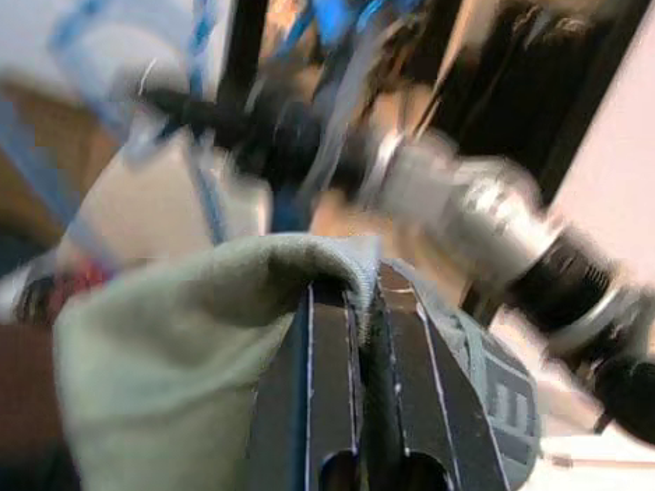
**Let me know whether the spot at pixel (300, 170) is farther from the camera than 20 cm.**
yes

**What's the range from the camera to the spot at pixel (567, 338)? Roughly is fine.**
Maybe 34 cm.

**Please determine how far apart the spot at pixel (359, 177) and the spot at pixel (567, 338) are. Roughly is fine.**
Roughly 15 cm in a straight line.

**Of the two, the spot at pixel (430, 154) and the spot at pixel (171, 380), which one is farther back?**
The spot at pixel (430, 154) lies farther out.

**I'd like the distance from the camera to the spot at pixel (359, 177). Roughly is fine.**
I'd estimate 33 cm.

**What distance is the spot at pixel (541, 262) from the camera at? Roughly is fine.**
I'd say 33 cm.

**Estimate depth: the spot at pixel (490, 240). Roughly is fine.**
33 cm from the camera.

